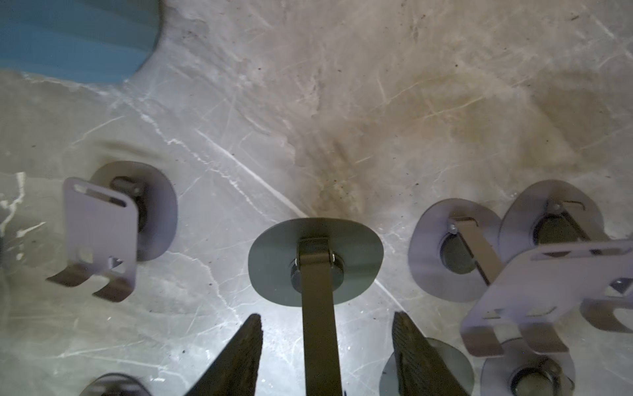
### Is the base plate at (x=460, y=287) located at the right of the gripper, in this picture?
yep

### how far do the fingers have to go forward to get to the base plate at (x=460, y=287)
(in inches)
3.3 inches

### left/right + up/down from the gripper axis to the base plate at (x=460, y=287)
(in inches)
4.8 inches to the right and 2.6 inches down

